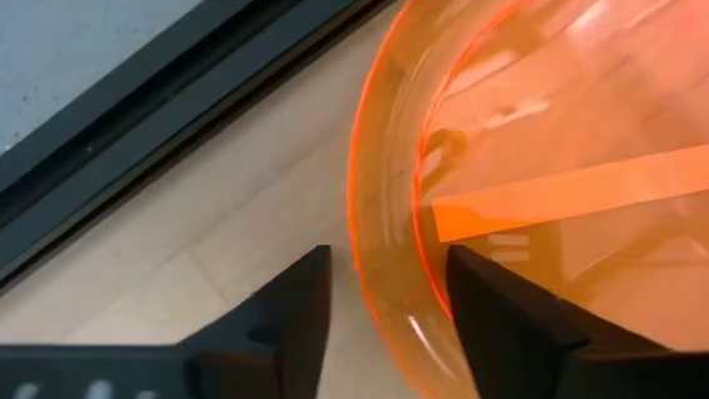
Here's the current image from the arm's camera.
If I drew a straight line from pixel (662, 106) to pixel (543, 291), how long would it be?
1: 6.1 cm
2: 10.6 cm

1: 6.1 cm

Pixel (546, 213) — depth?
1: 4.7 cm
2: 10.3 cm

2: 10.3 cm

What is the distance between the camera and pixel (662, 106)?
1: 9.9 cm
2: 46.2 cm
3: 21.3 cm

1: 9.9 cm

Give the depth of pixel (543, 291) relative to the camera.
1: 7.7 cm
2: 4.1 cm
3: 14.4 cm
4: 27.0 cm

1: 7.7 cm

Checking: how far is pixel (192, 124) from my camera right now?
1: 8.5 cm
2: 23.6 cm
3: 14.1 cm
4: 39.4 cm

1: 8.5 cm

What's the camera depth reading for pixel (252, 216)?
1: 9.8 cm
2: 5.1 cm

1: 9.8 cm

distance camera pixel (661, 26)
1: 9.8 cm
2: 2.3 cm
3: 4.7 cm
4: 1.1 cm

1: 9.8 cm

